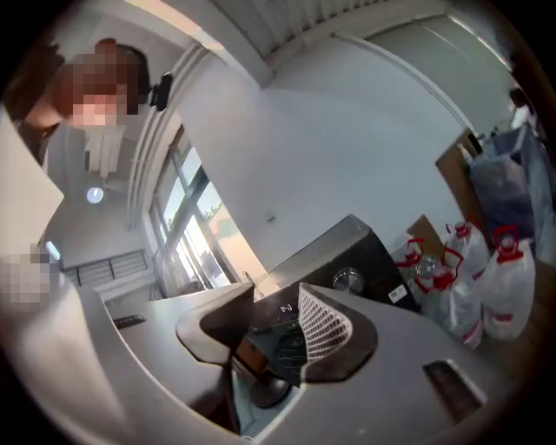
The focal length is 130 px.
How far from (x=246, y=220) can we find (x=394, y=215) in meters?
1.316

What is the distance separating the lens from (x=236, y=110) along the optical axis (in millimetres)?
1245

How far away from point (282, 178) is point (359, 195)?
63.8cm

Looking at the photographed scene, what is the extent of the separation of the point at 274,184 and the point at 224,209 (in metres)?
1.169

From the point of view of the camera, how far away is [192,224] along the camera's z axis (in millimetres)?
2407

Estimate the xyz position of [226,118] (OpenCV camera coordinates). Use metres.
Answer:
(-0.641, -1.265, 1.321)

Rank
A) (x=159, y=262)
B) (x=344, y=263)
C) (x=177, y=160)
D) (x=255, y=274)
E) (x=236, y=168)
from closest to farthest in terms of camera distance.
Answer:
1. (x=344, y=263)
2. (x=236, y=168)
3. (x=255, y=274)
4. (x=177, y=160)
5. (x=159, y=262)

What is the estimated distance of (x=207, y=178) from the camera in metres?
2.054

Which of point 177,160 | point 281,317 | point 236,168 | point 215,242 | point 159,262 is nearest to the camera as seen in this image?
point 281,317

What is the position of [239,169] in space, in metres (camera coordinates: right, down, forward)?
(-0.410, -0.538, 1.307)

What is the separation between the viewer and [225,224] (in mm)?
2013

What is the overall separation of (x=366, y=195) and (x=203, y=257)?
2.745 meters

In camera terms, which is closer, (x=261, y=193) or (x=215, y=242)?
(x=261, y=193)

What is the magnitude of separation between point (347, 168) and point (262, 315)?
1.049 metres

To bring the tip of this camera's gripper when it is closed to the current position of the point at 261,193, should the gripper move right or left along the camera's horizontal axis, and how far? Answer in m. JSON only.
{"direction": "left", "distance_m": 0.156}

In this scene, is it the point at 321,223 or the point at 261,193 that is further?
the point at 261,193

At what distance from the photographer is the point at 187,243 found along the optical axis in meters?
2.565

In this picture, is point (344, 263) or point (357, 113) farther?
point (357, 113)

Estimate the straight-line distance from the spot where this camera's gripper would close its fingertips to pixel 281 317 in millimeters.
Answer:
336

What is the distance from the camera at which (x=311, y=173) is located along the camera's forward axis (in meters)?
1.010

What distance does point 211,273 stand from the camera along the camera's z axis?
2.289 m

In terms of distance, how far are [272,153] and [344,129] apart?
650 mm

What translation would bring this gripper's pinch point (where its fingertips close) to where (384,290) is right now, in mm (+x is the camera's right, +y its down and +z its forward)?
(241, 101, 116)

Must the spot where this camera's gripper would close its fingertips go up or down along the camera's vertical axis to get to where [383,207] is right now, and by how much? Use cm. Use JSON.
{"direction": "up", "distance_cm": 15.2}

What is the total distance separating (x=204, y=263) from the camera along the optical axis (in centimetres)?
235.3

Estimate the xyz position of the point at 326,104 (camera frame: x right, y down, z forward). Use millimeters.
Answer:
(409, -989, 864)

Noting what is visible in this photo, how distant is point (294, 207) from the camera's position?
1108mm
